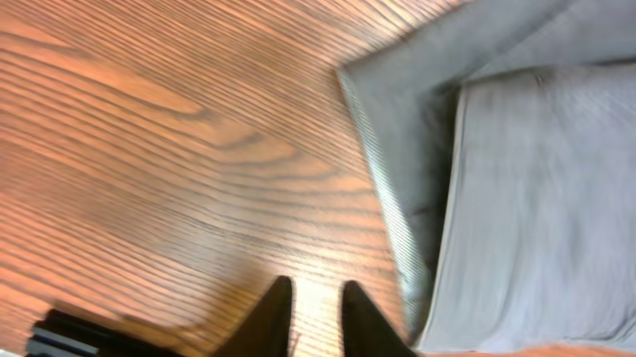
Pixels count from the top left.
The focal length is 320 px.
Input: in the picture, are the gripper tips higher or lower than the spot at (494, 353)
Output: higher
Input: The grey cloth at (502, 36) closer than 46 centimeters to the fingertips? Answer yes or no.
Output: yes
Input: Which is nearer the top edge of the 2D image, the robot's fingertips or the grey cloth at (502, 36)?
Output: the grey cloth at (502, 36)
